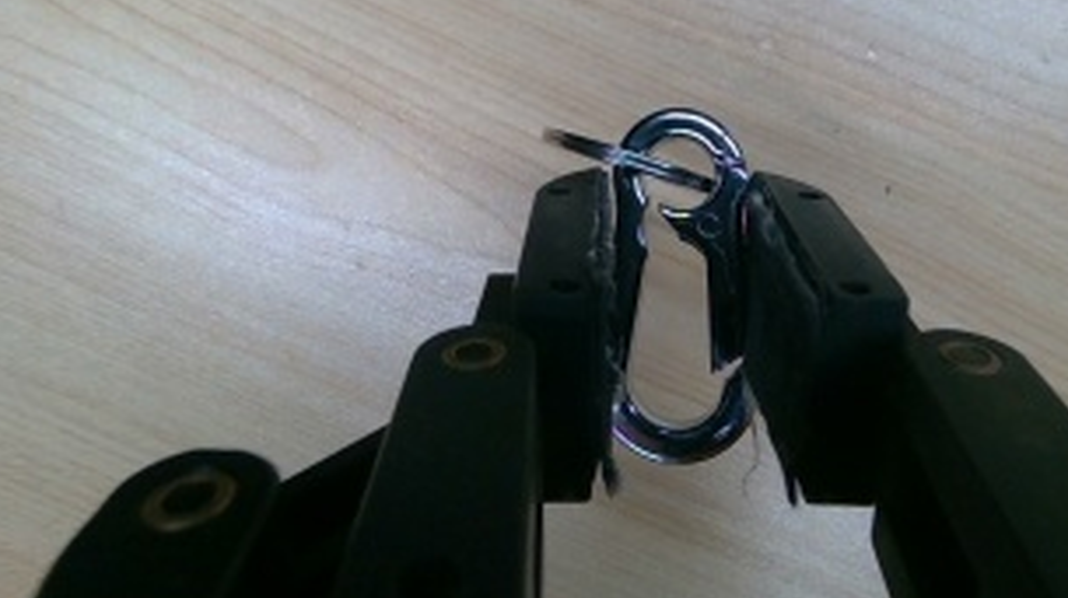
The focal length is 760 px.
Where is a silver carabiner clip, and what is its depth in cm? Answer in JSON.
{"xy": [705, 225], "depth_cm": 11.5}
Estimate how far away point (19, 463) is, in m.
0.159
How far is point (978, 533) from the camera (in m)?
0.057
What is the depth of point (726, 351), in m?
0.110
